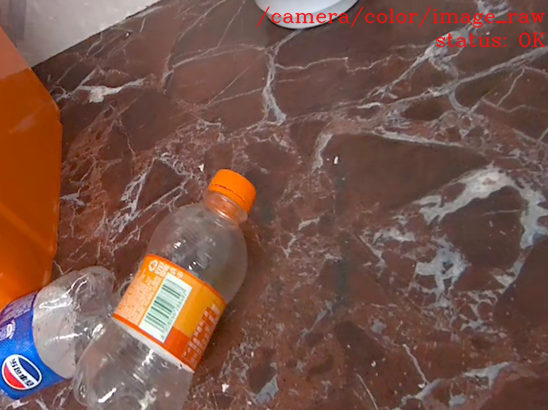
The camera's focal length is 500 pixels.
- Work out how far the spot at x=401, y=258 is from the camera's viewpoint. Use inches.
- 12.8 in
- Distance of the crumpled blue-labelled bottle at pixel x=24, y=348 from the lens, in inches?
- 11.9 in
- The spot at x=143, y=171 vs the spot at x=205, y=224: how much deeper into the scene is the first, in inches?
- 4.2 in
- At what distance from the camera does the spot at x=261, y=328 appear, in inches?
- 12.8 in
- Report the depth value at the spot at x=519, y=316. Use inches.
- 11.7 in
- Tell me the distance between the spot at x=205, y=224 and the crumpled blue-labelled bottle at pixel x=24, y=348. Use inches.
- 5.5 in
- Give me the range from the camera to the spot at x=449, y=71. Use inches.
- 15.1 in
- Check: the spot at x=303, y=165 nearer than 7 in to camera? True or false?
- False
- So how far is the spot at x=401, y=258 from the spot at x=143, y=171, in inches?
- 8.2 in
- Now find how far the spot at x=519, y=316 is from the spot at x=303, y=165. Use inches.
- 5.9 in
